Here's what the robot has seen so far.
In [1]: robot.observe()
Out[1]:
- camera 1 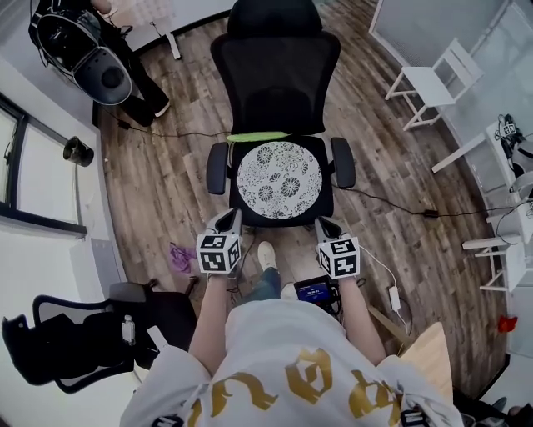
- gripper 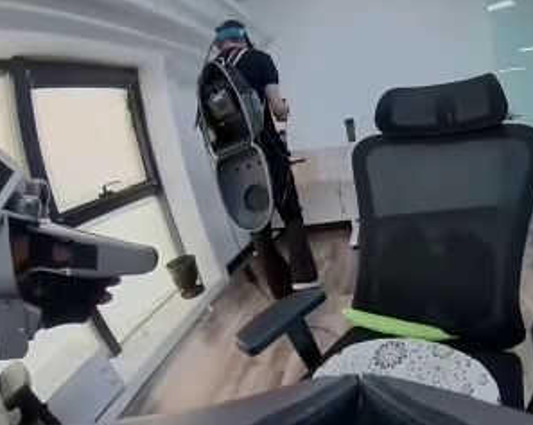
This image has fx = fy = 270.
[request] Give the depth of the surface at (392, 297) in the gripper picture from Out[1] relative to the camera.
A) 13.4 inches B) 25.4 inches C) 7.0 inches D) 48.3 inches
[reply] B
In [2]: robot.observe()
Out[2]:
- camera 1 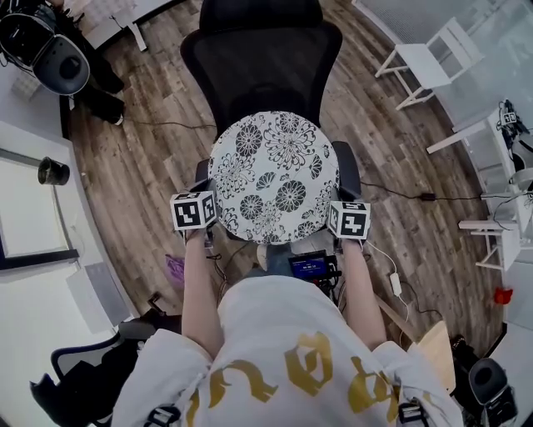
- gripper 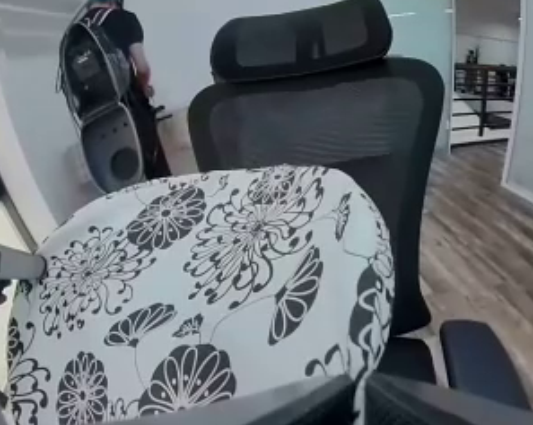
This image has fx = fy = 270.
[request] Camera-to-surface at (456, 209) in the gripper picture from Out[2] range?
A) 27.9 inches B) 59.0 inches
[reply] B
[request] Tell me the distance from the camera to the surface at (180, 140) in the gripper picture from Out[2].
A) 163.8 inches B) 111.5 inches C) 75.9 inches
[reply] C
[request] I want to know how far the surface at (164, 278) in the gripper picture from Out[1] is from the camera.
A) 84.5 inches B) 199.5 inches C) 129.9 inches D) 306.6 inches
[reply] A
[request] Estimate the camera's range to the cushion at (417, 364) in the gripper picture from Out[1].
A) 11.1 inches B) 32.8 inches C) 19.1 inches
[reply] C
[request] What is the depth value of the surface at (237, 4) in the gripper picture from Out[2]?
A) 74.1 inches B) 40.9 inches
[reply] A
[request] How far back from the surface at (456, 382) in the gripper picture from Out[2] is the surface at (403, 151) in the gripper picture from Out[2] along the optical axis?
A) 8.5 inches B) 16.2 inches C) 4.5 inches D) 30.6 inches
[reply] A
